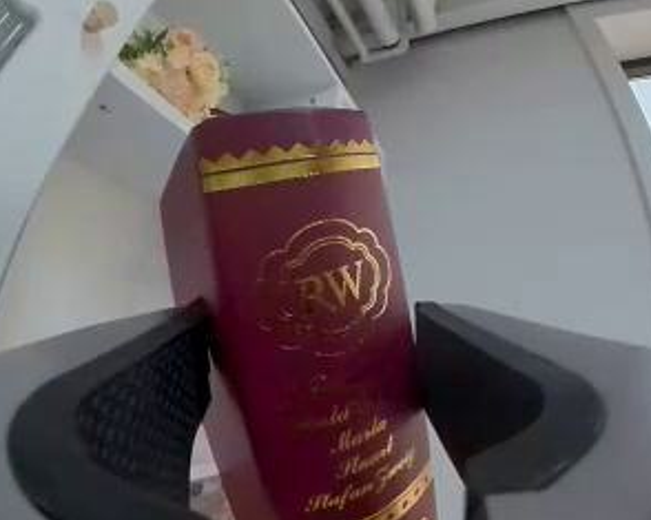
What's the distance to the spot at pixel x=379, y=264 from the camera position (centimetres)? About 8.4 centimetres from the camera.
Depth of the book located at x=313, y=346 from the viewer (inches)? Maybe 3.1 inches.
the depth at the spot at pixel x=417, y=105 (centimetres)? Approximately 120.8 centimetres.
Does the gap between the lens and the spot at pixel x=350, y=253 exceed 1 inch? yep
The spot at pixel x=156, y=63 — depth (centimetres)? Depth: 25.0 centimetres.
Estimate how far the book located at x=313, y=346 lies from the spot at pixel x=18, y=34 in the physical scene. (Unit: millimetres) They're about 243 millimetres apart.
